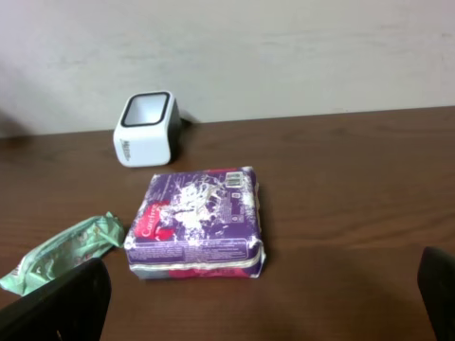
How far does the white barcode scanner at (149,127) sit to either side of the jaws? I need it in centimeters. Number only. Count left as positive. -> +16.7
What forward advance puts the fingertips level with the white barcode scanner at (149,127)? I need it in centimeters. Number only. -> 38.0
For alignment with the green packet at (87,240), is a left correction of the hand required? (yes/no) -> yes
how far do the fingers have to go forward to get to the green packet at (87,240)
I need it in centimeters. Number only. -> 19.9
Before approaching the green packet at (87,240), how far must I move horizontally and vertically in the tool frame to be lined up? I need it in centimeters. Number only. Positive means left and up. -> [+18.7, -13.9]
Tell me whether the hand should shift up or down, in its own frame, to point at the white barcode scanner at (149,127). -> down
